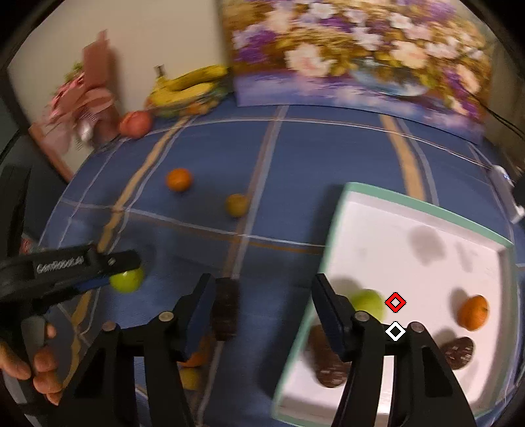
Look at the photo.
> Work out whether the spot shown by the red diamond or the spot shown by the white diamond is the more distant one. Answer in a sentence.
The spot shown by the red diamond is farther.
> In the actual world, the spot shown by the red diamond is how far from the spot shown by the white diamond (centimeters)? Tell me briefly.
Around 10.8 centimetres.
